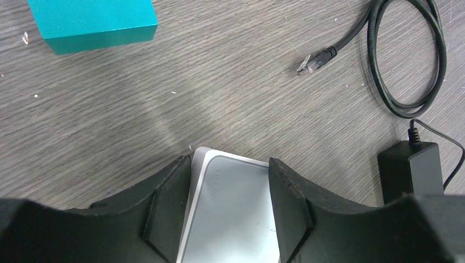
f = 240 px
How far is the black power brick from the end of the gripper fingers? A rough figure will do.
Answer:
170 mm from the fingertips.
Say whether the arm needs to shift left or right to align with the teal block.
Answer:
Left.
